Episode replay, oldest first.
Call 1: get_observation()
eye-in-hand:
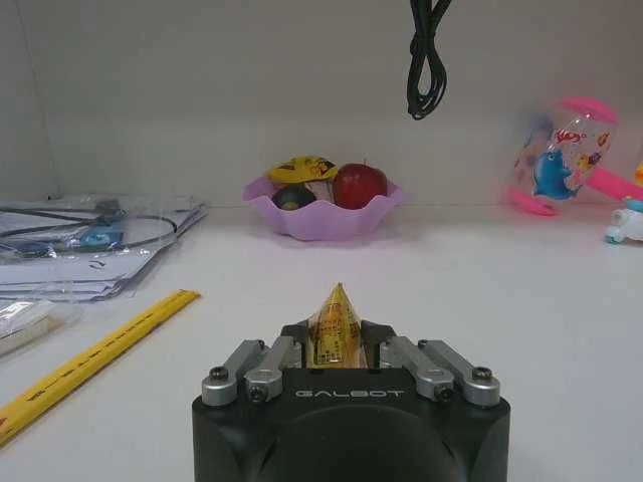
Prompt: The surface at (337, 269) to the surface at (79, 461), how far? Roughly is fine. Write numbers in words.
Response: Twenty-seven centimetres

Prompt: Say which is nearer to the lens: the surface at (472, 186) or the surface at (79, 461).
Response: The surface at (79, 461)

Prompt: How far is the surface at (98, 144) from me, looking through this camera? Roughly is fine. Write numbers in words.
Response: Sixty-one centimetres

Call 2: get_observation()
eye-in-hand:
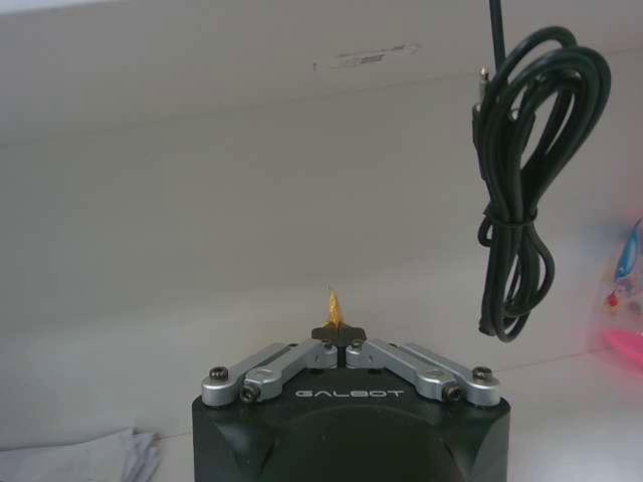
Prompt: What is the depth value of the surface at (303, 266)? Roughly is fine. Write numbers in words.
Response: Forty-one centimetres

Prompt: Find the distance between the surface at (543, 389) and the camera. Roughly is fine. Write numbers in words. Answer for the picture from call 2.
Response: Forty-one centimetres

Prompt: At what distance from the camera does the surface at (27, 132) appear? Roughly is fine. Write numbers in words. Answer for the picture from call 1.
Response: Fifty-six centimetres

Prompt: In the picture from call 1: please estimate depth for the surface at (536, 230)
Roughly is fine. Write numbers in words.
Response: Fifty-four centimetres

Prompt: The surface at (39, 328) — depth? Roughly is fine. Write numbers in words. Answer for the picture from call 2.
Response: Forty centimetres

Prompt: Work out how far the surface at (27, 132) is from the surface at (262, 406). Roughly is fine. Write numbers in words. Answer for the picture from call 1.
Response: Sixty-two centimetres

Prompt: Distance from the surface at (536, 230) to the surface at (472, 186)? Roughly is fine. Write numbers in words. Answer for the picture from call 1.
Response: Fifteen centimetres

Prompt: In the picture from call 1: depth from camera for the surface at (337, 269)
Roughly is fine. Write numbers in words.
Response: Forty-two centimetres

